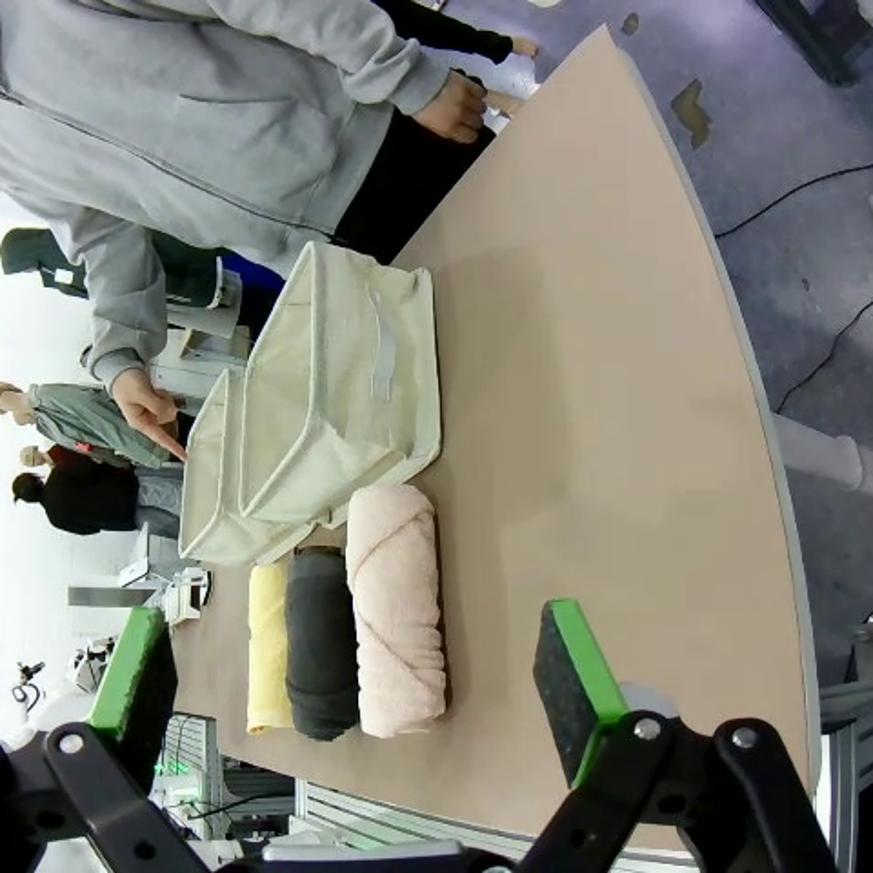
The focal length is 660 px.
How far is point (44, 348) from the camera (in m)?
5.382
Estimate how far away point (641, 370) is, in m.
0.394
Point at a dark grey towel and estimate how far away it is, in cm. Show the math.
Position in the image: (319, 601)
Edges: (315, 551), (324, 738)
Size in the image = sqrt((324 - 315)^2 + (738 - 551)^2) = 187 px
Actual size ≈ 20.2 cm
Depth = focal length * actual size / size in the image = 660 * 20.2 / 187 = 71.3 cm
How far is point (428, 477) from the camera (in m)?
0.621
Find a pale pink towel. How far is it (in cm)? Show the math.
Position in the image: (391, 559)
Edges: (386, 486), (403, 732)
Size in the image = sqrt((403 - 386)^2 + (732 - 486)^2) = 247 px
Actual size ≈ 21.0 cm
Depth = focal length * actual size / size in the image = 660 * 21.0 / 247 = 56.1 cm
